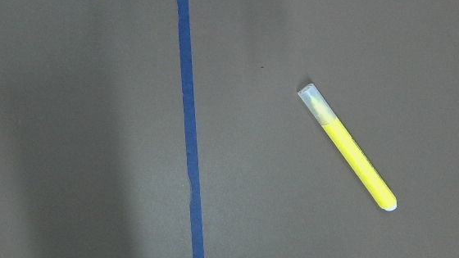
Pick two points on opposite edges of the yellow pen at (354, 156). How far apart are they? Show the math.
Real size ≈ 14.0 cm
Edge pixels: (303, 86), (393, 210)
Size in the image = √((393 - 303)² + (210 - 86)²) = 153 px
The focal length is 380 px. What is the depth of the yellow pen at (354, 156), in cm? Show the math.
Depth = focal length · real size / size in the image = 380 · 14.0 / 153 = 34.8 cm
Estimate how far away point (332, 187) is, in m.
0.343
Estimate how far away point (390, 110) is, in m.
0.341
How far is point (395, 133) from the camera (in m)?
0.342
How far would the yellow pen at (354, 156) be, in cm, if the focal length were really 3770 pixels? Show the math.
Depth = focal length · real size / size in the image = 3770 · 14.0 / 153 = 345.0 cm
